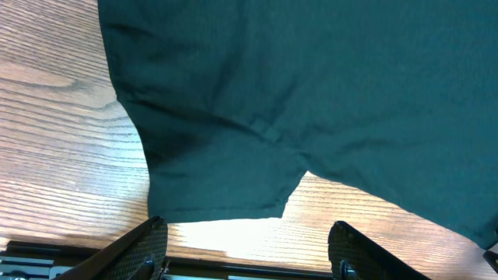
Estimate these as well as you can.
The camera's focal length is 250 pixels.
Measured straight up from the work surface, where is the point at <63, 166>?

Its height is 0.0 centimeters.

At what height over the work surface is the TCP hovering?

The drop is 15.8 centimeters.

